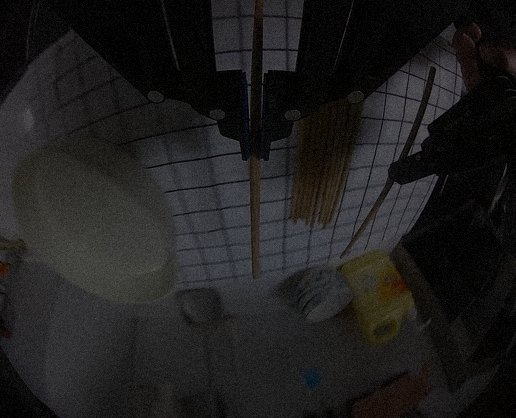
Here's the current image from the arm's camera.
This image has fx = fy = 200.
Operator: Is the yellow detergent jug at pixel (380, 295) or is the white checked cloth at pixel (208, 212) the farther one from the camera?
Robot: The yellow detergent jug.
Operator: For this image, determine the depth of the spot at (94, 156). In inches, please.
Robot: About 5.3 inches.
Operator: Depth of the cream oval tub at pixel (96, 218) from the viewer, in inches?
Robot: About 8.4 inches.
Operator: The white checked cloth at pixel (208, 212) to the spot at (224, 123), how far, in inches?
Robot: About 7.6 inches.
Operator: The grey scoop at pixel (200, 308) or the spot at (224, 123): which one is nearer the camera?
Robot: The spot at (224, 123).
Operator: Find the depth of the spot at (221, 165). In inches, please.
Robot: About 9.1 inches.
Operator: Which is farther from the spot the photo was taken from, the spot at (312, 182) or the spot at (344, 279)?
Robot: The spot at (344, 279).
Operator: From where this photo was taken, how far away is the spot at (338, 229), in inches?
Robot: About 13.3 inches.
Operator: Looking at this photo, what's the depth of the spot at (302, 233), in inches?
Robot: About 12.8 inches.
